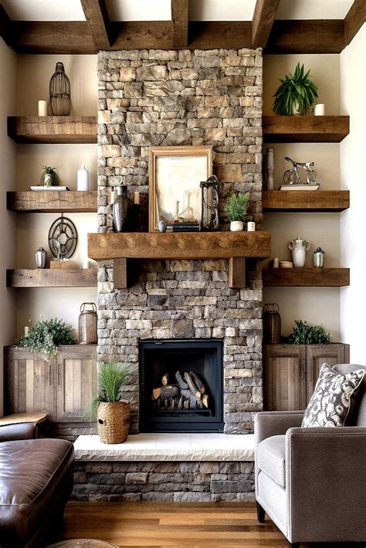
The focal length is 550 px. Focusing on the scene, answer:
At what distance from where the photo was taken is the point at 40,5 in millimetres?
4184

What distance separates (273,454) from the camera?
3012 mm

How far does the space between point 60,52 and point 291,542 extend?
4.04 m

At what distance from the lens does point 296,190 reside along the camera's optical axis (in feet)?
14.9

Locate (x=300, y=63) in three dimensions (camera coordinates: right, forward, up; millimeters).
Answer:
(1015, 4738, 1817)

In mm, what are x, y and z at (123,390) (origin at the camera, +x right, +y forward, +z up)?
(-467, 4293, -910)

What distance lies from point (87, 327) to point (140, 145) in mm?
1535

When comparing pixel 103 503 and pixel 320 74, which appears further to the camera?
pixel 320 74

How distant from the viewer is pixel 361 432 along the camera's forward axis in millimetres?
2809

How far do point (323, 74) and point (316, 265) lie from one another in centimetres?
165

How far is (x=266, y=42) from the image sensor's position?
4293 mm

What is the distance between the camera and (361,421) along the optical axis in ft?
9.89

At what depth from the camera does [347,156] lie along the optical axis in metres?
4.57

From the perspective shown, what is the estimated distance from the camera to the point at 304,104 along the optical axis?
4.57 metres

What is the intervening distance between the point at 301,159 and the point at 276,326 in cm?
148

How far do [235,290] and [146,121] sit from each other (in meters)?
1.51

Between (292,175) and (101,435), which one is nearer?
(101,435)

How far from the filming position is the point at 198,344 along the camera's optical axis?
4.36 meters

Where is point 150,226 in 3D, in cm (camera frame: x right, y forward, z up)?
(-25, 432, 38)

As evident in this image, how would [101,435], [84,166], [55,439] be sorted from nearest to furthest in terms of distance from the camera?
[55,439]
[101,435]
[84,166]

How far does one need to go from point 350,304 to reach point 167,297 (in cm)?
147

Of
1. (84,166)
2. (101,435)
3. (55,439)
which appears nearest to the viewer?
(55,439)

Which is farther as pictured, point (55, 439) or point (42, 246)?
point (42, 246)
